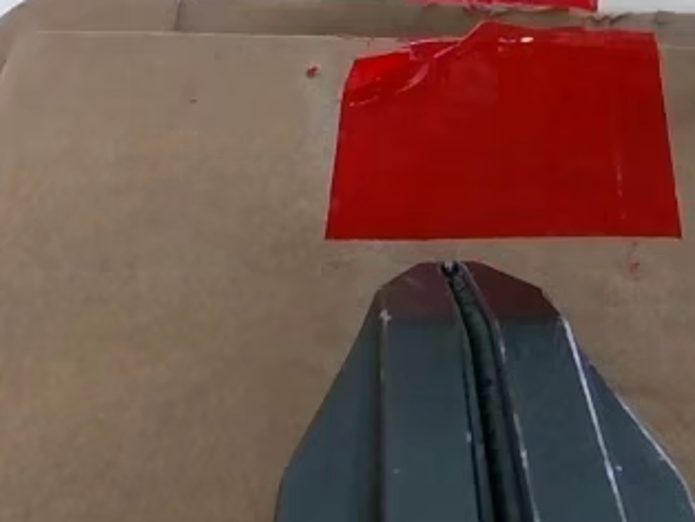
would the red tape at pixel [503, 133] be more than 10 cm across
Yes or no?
no
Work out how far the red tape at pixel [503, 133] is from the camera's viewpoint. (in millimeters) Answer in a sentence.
The distance between the lens and the red tape at pixel [503, 133] is 121 mm.
